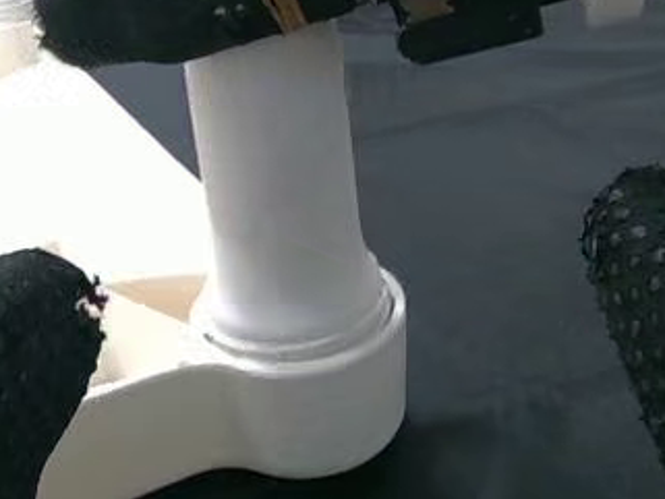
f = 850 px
The distance from the camera to the spot at pixel (139, 46) is fifteen centimetres.
Between the spot at pixel (552, 75) and the spot at pixel (259, 303), the one more in the foreground is the spot at pixel (259, 303).
Measured from the camera, the farther of the spot at pixel (326, 172) and the spot at pixel (634, 69) is the spot at pixel (634, 69).
